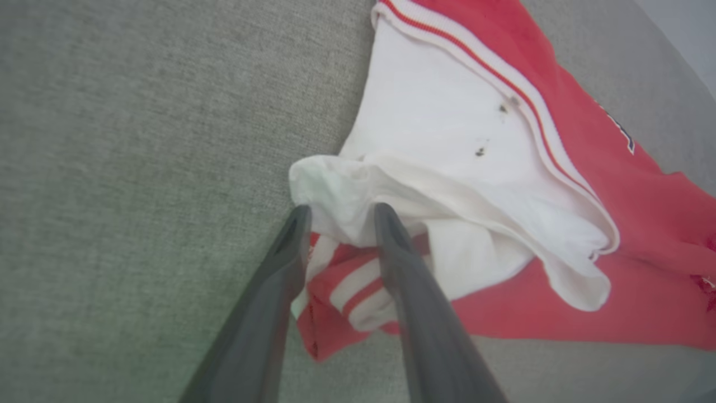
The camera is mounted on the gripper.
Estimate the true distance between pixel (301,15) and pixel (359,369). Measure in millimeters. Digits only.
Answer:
151
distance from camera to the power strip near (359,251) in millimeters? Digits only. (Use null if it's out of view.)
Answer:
null
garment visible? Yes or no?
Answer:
Yes.
